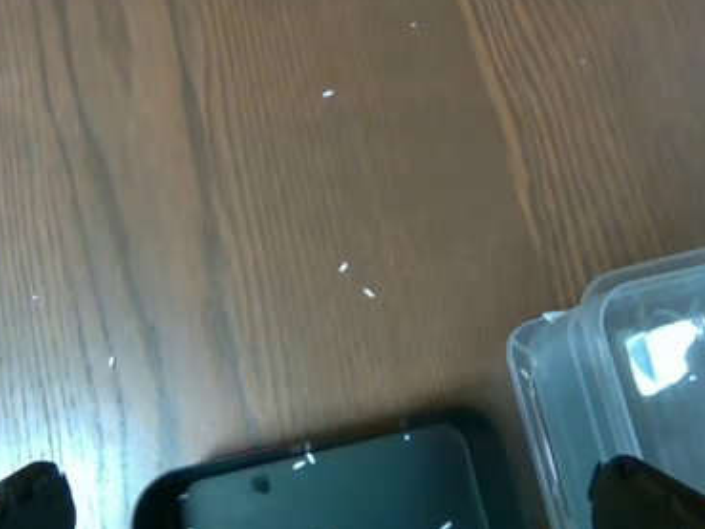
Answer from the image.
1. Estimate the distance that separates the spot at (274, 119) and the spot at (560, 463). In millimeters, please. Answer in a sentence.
It comes to 258 millimetres.
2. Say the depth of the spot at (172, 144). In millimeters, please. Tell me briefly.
Depth: 368 millimetres.
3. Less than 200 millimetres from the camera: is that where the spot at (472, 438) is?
No.
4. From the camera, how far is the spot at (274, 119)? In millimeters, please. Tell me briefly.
Around 379 millimetres.
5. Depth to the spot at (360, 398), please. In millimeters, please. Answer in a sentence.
The depth is 345 millimetres.
